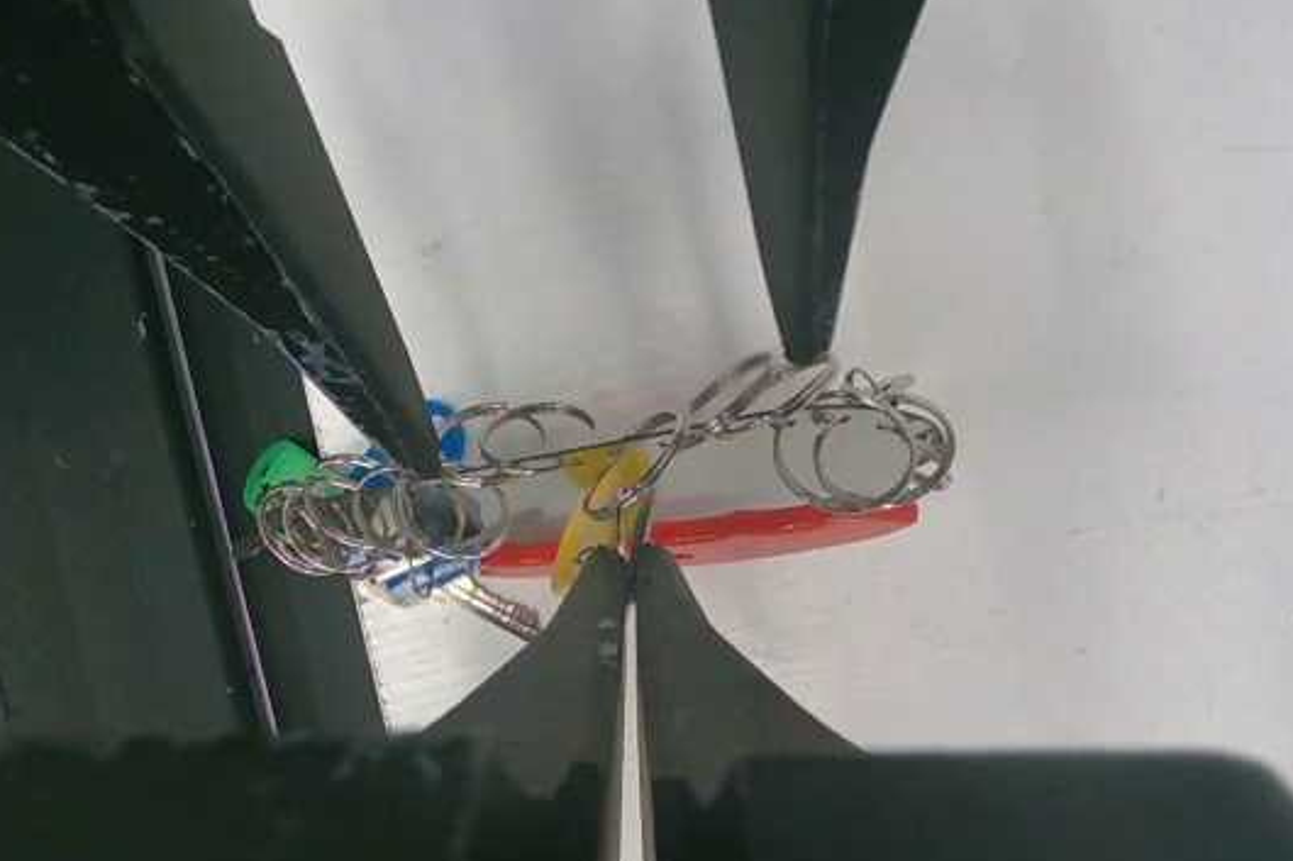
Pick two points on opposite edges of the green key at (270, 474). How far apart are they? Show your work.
Physical size: about 2.2 cm
Endpoints: (242, 495), (305, 448)
Size in pixels = sqrt((305 - 242)^2 + (495 - 448)^2) = 79 px
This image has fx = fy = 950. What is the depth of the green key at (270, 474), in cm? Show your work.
Distance from the camera = focal length * physical size / size in pixels = 950 * 2.2 / 79 = 26.5 cm
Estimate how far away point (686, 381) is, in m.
0.26
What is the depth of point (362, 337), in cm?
12.4
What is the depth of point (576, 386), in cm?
25.9
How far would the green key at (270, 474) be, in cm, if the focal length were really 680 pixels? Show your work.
Distance from the camera = focal length * physical size / size in pixels = 680 * 2.2 / 79 = 18.9 cm
